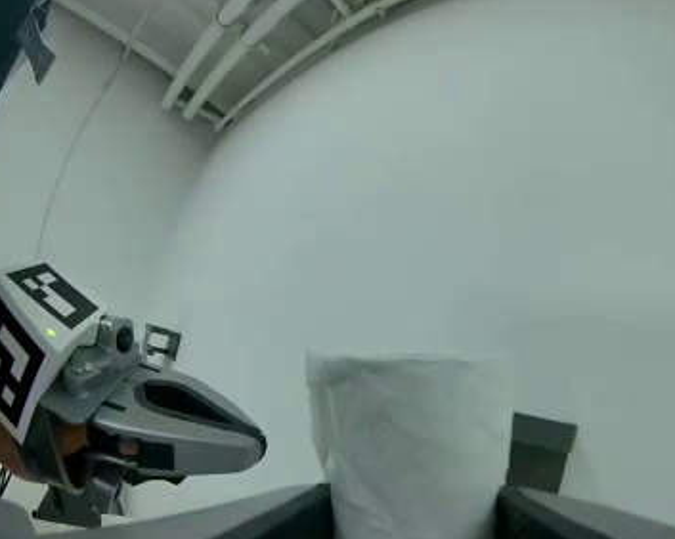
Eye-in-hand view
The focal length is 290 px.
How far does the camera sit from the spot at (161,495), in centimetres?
70.1 cm.

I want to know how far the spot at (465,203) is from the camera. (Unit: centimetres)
39.1 cm.

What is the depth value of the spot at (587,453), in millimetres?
153 mm.

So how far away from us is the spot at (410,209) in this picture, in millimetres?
462 mm.

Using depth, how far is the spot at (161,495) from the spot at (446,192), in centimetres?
112.4 cm.

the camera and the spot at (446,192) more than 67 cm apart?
Nope.

